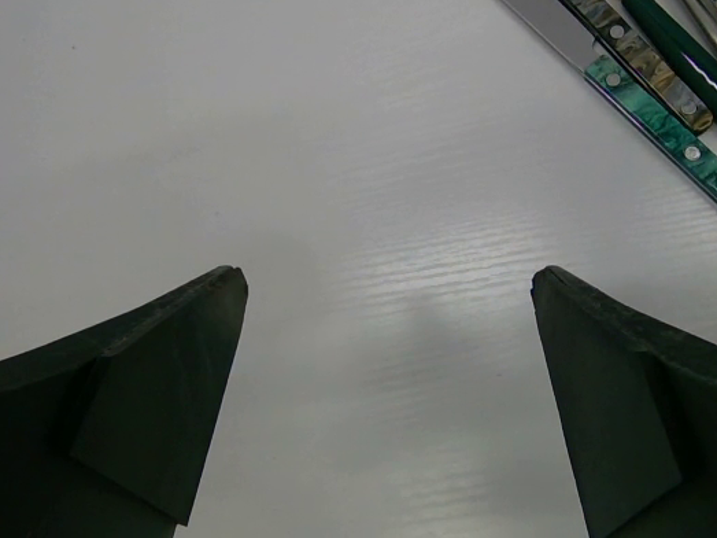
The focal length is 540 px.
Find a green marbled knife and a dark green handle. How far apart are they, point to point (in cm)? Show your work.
Green marbled knife: at (535, 6), depth ≈ 25.2 cm
Dark green handle: at (706, 77), depth ≈ 22.3 cm
Difference across the image ≈ 7.7 cm
Depth difference = 25.2 - 22.3 = 2.9 cm
Total distance = √(difference across the image² + depth difference²) = √(7.7² + 2.9²) = 8.2 cm
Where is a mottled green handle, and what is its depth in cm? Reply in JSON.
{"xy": [697, 161], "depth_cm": 22.2}
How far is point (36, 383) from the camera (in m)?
0.071
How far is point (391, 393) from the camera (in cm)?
24.5
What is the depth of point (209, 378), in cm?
12.4
